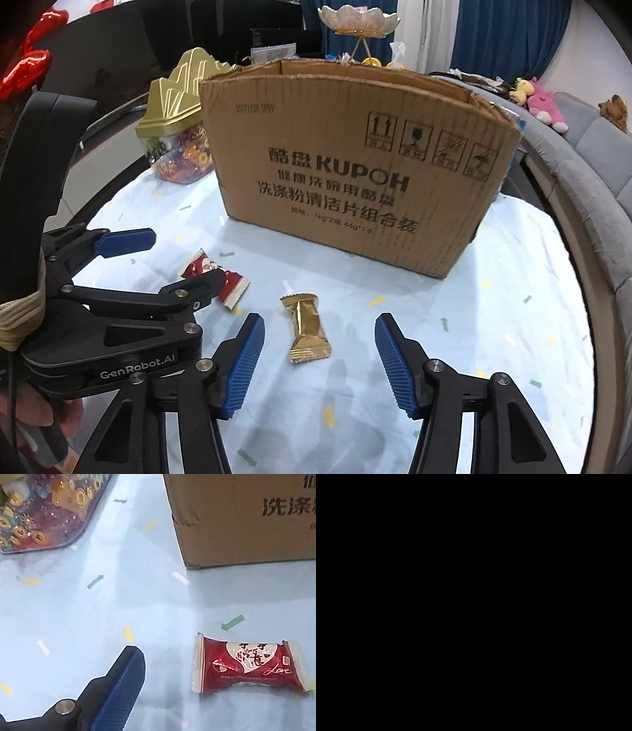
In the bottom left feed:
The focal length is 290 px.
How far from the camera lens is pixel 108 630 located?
7.68 inches

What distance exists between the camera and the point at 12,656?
0.674ft

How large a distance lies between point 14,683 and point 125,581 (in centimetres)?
11.8

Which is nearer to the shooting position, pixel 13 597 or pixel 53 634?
pixel 53 634

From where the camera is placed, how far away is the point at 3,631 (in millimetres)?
221

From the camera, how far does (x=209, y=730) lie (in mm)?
144

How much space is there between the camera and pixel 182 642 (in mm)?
176

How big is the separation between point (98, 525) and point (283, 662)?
0.665 ft

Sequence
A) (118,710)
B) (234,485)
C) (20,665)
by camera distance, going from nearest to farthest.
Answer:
(118,710)
(234,485)
(20,665)

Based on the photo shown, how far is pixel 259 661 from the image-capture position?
13.9cm

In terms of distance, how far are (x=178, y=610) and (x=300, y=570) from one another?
0.293 ft

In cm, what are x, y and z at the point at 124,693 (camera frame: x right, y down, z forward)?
(-1.4, 3.4, 10.3)

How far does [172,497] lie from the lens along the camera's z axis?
0.487 feet

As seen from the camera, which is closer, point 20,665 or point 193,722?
point 193,722

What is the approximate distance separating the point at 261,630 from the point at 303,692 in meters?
0.046

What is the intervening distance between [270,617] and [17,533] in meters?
0.232

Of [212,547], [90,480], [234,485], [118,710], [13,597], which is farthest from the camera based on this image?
[90,480]

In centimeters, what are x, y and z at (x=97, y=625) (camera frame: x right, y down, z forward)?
(-4.4, 1.6, 20.0)

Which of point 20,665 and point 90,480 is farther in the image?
point 90,480

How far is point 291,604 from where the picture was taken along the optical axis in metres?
0.168

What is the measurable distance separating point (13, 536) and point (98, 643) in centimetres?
14.7

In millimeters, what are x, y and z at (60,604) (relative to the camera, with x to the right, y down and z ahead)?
(-78, 3, 219)

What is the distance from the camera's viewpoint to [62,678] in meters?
0.184
